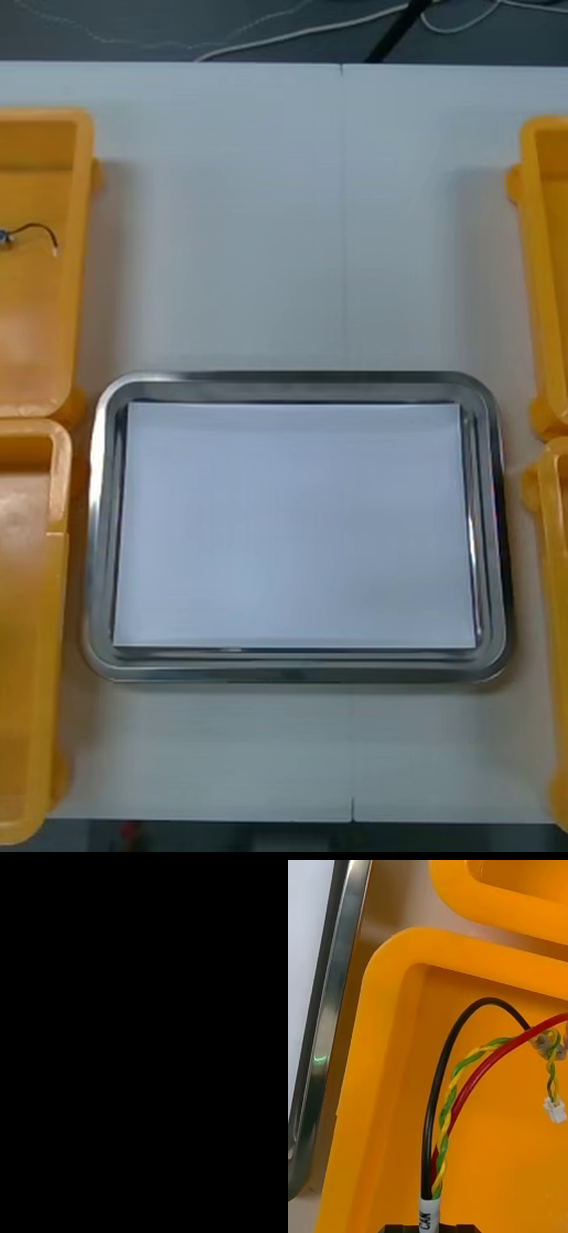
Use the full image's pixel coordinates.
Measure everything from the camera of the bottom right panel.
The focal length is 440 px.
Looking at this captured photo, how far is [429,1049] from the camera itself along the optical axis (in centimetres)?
25.7

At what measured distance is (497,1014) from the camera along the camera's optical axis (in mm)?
247

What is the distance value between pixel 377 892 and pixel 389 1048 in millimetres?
98

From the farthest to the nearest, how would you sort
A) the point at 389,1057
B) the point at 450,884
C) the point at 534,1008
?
the point at 534,1008, the point at 389,1057, the point at 450,884

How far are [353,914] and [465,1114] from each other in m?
0.133

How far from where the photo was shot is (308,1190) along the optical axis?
295mm

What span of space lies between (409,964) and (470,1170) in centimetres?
15.0

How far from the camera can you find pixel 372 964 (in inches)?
7.14

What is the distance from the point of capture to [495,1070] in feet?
0.839

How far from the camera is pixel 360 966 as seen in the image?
0.249 metres

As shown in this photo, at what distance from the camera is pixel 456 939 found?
0.573 ft

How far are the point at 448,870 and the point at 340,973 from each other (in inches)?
3.20

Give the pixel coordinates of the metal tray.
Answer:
[341,896]

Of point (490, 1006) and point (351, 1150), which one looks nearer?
point (351, 1150)

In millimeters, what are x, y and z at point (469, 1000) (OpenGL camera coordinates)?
(24, 26, -247)

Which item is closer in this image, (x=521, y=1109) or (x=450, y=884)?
(x=450, y=884)

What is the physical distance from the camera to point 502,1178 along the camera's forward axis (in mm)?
273

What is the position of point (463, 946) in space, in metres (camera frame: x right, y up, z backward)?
(0.015, 0.041, -0.175)
